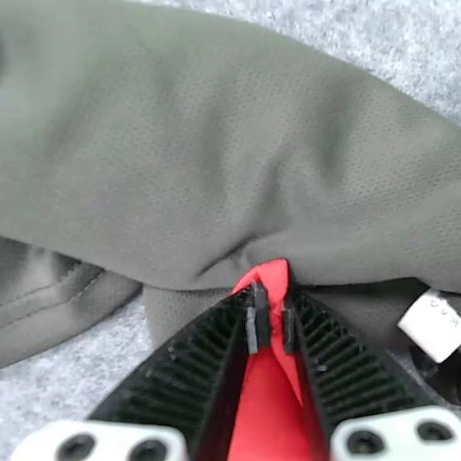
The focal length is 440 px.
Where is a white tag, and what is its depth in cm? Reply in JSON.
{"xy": [433, 325], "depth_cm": 13.7}
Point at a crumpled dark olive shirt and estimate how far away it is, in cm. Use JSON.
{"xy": [283, 153], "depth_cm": 13.2}
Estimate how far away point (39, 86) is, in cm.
13.1
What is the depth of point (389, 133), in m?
0.13
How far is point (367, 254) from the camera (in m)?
0.13
